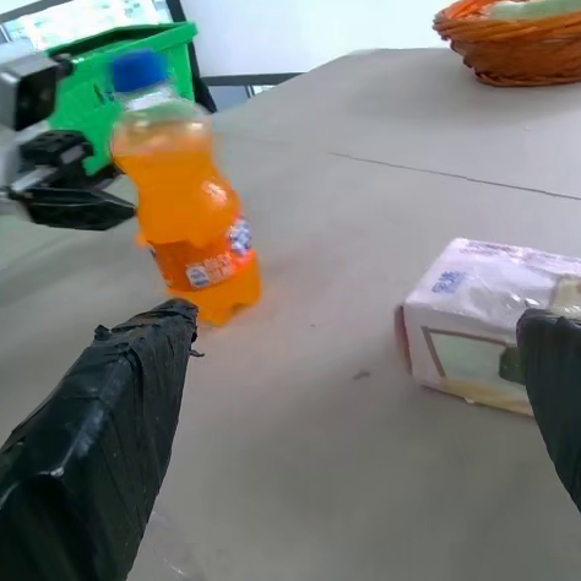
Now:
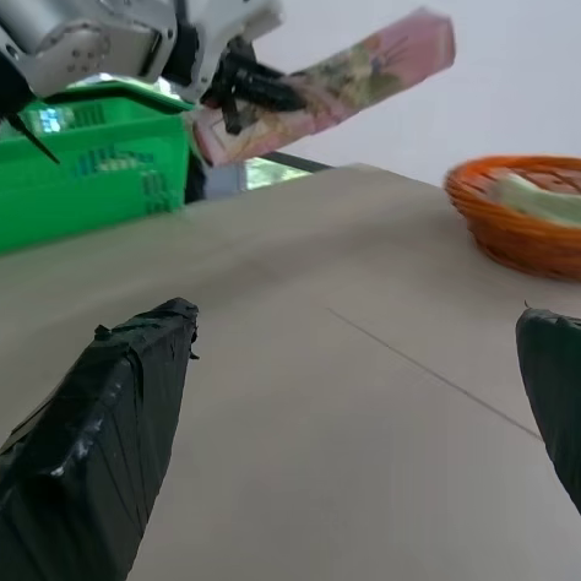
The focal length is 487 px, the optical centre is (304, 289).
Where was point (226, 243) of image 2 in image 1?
[241, 137]
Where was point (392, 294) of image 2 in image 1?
[397, 132]
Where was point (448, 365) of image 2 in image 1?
[452, 167]
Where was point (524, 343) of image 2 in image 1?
on the gripper
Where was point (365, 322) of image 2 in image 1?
[373, 157]
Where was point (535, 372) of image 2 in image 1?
on the gripper
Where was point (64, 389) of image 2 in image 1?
on the gripper
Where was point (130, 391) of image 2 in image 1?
on the gripper
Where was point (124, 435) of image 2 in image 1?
on the gripper
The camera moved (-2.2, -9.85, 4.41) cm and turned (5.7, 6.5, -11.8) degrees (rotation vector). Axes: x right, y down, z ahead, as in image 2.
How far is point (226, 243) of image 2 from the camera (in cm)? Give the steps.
In image 1: (241, 137)
Lens distortion: small
Corrected for the turn = (241, 137) rotated by (-5.7, -6.5, 11.8) degrees = (214, 171)
Disparity in y = 171 - 243 = -72 px
Pixels from centre = 171 - 289 = -118 px
Depth = (focal length * move down - pixels from centre * move ahead) / disparity = (487 * (-9.85) - (-118) * 4.41) / (-72) = (-4796.95 - (-520.38)) / (-72) = -4276.57 / (-72) = 59.4 cm
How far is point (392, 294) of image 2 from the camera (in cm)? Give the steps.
In image 1: (397, 132)
Lens distortion: small
Corrected for the turn = (397, 132) rotated by (-5.7, -6.5, 11.8) degrees = (363, 202)
Disparity in y = 202 - 294 = -92 px
Pixels from centre = 202 - 289 = -87 px
Depth = (focal length * move down - pixels from centre * move ahead) / disparity = (487 * (-9.85) - (-87) * 4.41) / (-92) = (-4796.95 - (-383.67)) / (-92) = -4413.28 / (-92) = 48.0 cm
